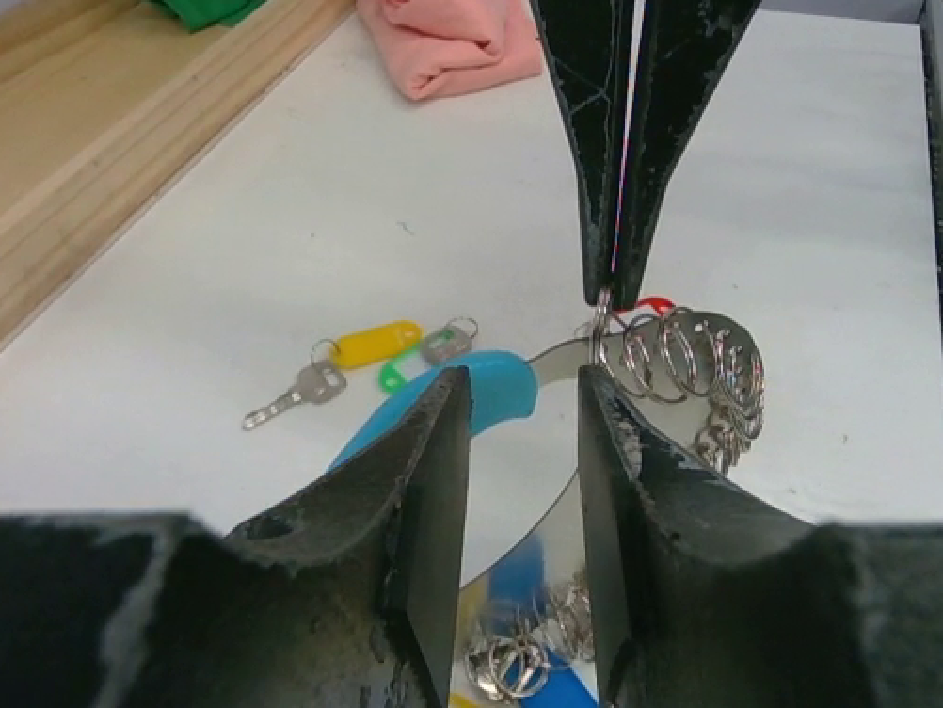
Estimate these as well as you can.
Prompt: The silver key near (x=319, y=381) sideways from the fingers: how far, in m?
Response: Close to 0.104 m to the left.

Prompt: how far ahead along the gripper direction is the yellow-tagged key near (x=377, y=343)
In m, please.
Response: Roughly 0.141 m ahead of the tips.

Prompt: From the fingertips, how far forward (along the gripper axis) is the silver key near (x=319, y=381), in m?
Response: About 0.119 m along the axis.

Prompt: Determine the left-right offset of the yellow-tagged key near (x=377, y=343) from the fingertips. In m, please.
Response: Looks like 0.078 m to the left.

